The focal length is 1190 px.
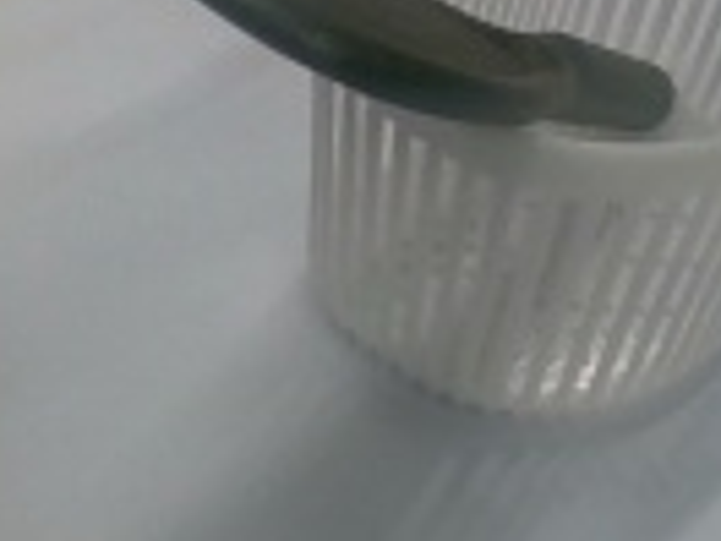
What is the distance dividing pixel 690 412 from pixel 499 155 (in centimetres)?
10.6

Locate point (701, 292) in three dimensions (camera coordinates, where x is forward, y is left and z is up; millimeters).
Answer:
(234, -69, -5)

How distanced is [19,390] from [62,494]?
0.028 meters

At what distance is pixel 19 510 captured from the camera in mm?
243

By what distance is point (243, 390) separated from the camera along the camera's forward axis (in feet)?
0.875

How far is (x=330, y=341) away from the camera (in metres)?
0.278

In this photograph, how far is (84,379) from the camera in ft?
0.872

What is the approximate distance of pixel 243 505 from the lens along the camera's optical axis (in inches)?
9.76

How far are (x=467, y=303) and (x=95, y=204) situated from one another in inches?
4.34

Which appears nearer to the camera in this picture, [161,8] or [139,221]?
[139,221]

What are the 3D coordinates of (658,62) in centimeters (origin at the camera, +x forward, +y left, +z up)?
(32.4, -8.2, 5.6)

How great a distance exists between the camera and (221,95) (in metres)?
0.330

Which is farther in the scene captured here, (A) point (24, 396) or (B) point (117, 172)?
(B) point (117, 172)

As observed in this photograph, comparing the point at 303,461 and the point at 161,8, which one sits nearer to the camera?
the point at 303,461

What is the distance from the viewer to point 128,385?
265mm

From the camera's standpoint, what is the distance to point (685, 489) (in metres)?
0.259

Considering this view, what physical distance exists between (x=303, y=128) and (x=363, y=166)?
0.099 meters

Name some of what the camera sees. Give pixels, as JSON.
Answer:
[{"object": "spatula", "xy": [352, 8]}, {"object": "basket", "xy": [619, 128]}]
